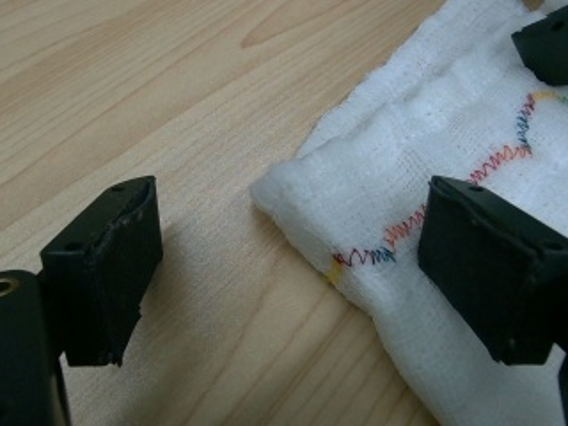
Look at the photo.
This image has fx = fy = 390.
I want the one farther from the camera, the spot at pixel (x=41, y=149) or the spot at pixel (x=384, y=63).
Answer: the spot at pixel (x=384, y=63)
Could you check if the spot at pixel (x=348, y=39) is closer to the camera than 70 millimeters?
Answer: no
Tell me if the spot at pixel (x=442, y=247) is beyond 45 millimeters from the camera.
Answer: yes
How far are the spot at pixel (x=348, y=39) and the spot at pixel (x=384, y=63) from each other?
Answer: about 16 millimeters
how far is it the spot at pixel (x=442, y=247) to the spot at pixel (x=261, y=270)
Answer: about 44 millimeters
If I'm looking through this camera, how far away is the spot at pixel (x=47, y=57)?
Answer: about 123 millimeters
Camera-to-spot at pixel (x=391, y=345) range?
Answer: about 85 millimeters
If I drew a straight line from the spot at pixel (x=391, y=345) to the spot at pixel (x=41, y=149), how long would it be?
Answer: about 109 millimeters
